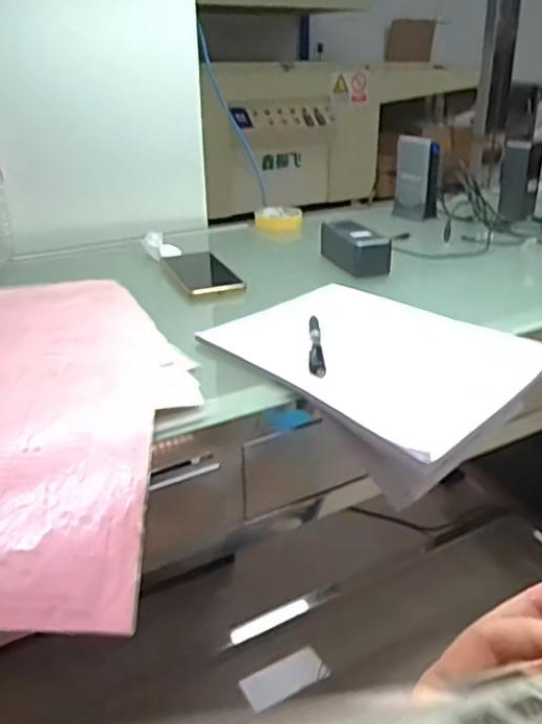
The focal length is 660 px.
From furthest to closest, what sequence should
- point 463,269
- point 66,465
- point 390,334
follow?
point 463,269
point 390,334
point 66,465

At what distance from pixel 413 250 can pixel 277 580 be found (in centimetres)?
67.6

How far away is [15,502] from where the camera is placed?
475 millimetres

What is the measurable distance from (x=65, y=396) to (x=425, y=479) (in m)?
0.30

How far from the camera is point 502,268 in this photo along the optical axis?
1.41 m

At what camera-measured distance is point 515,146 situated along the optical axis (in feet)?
3.65

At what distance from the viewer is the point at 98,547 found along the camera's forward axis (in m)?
0.47

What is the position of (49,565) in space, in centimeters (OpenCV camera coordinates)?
(-15.3, 14.1, 46.0)

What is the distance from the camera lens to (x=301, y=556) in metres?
1.31

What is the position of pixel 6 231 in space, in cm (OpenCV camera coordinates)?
(-38.0, -18.8, 96.4)

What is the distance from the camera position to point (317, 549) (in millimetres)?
1351

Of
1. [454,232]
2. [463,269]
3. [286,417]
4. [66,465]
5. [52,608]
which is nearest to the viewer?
[52,608]

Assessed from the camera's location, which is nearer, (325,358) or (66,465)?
(66,465)

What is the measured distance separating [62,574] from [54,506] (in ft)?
0.16

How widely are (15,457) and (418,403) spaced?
13.10 inches

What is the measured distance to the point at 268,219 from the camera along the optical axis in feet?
3.83

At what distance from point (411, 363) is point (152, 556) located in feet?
0.96

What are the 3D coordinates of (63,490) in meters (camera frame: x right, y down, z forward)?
(-0.152, 0.095, 0.490)

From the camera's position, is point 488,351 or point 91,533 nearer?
point 91,533

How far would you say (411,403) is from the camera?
0.58 metres

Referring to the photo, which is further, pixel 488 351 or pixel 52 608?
pixel 488 351

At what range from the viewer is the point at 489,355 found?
635 millimetres

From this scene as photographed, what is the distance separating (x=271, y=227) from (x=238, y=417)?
25.82 inches
